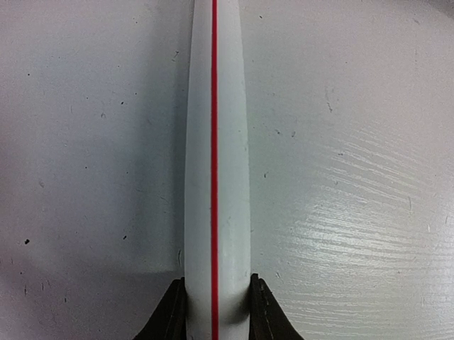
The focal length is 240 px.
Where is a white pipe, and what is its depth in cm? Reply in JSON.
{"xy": [232, 256], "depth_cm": 9.3}
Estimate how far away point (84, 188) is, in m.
0.110
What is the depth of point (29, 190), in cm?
11.2
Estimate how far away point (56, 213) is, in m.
0.108
